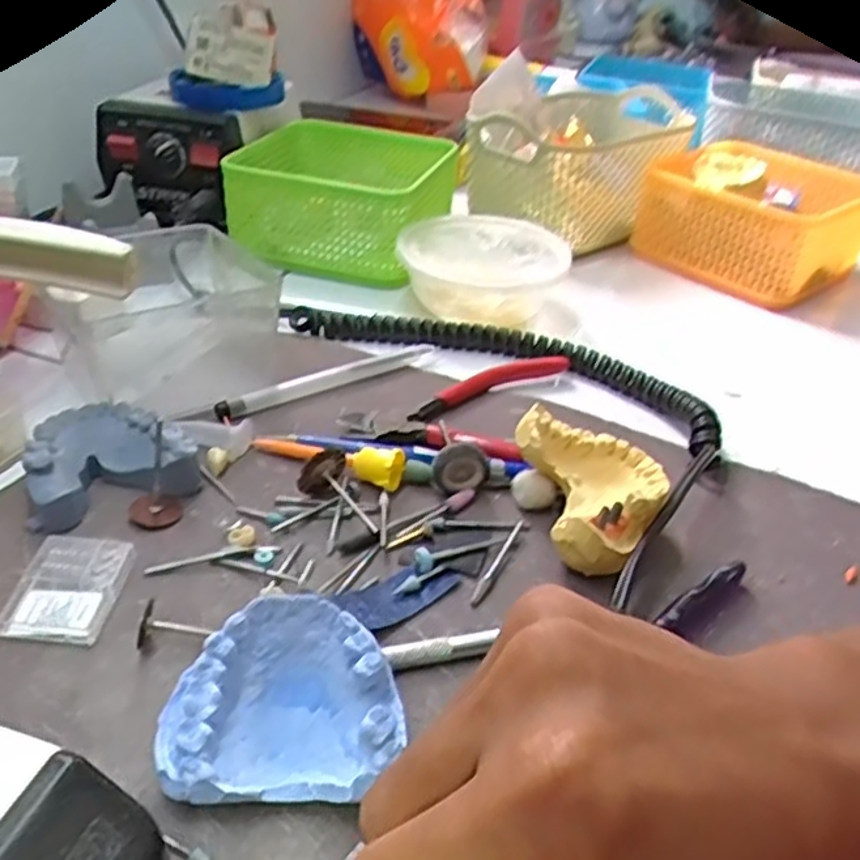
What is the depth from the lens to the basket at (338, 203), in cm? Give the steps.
Opposite edges: (220, 167), (451, 204)
Real size parallel to the image plane ~ 16.3 cm
Apparent size = sqrt((451 - 220)**2 + (204 - 167)**2) = 234 px
Focal length ~ 830 px
Distance from the camera = focal length * real size / apparent size = 830 * 16.3 / 234 = 57.8 cm
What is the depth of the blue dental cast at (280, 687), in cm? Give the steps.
Opposite edges: (155, 732), (407, 730)
Real size parallel to the image plane ~ 7.5 cm
Apparent size = sqrt((407 - 155)**2 + (732 - 730)**2) = 252 px
Distance from the camera = focal length * real size / apparent size = 830 * 7.5 / 252 = 24.7 cm
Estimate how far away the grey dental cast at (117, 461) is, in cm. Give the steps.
Opposite edges: (26, 493), (195, 444)
Real size parallel to the image plane ~ 7.5 cm
Apparent size = sqrt((195 - 26)**2 + (493 - 444)**2) = 176 px
Distance from the camera = focal length * real size / apparent size = 830 * 7.5 / 176 = 35.4 cm
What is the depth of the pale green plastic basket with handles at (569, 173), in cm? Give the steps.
Opposite edges: (467, 130), (695, 130)
Real size parallel to the image plane ~ 17.4 cm
Apparent size = 695 - 467 = 228 px
Distance from the camera = focal length * real size / apparent size = 830 * 17.4 / 228 = 63.3 cm
